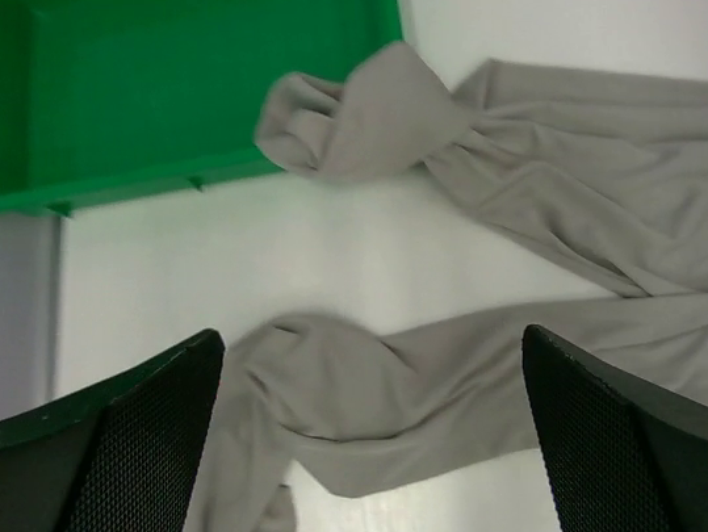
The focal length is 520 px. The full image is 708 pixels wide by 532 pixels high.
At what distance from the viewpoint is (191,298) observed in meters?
0.434

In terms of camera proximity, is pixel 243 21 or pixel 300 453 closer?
pixel 300 453

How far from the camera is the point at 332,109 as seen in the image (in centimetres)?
39.3

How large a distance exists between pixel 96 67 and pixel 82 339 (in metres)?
0.258

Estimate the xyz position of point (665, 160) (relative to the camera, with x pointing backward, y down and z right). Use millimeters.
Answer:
(-386, -81, 240)

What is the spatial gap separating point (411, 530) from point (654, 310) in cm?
23.9

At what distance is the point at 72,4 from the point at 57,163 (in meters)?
0.167

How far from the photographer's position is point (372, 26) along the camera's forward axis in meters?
0.452

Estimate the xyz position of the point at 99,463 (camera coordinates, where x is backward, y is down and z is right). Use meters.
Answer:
(-0.084, 0.032, -0.042)

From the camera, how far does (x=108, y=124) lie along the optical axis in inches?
19.00

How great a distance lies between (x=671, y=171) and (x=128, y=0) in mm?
513

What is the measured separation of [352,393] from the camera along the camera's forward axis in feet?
1.290

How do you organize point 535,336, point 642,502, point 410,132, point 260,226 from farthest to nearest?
point 260,226, point 410,132, point 535,336, point 642,502

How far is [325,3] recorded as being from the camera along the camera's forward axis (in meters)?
0.467

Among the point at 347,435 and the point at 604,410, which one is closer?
the point at 604,410

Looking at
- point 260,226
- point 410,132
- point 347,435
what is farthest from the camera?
point 260,226

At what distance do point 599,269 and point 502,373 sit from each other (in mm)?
107

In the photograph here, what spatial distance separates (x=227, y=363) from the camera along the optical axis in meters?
0.417

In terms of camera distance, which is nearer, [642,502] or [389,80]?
[642,502]

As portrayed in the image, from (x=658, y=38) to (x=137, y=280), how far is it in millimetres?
478

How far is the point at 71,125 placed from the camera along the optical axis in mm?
490

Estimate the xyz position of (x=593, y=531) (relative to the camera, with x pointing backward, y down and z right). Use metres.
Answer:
(-0.098, 0.052, 0.047)

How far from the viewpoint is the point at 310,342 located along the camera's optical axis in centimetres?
40.7
